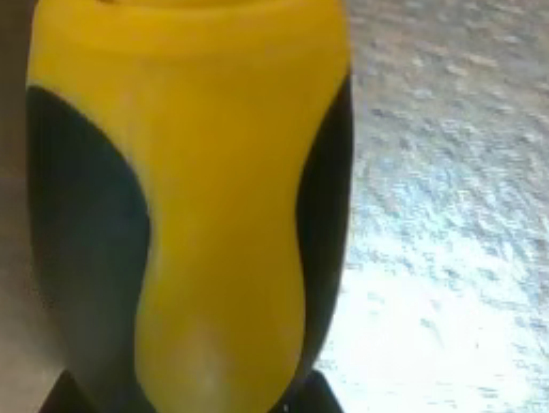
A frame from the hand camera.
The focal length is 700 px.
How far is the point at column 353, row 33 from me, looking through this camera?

79 mm.

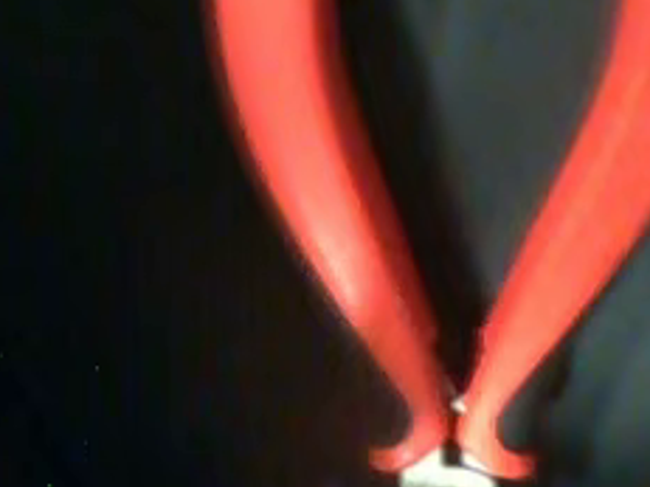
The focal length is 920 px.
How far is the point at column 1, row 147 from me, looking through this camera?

113 mm.

